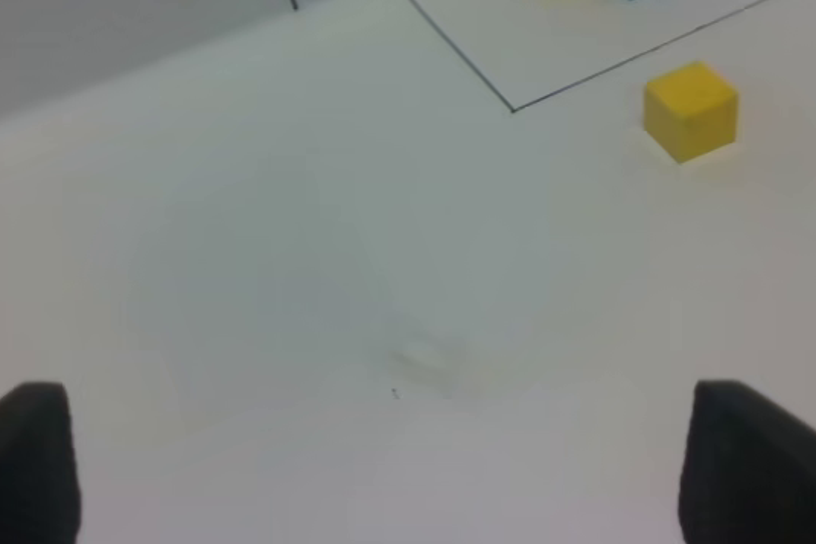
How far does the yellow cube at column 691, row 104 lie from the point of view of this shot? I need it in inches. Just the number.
22.1
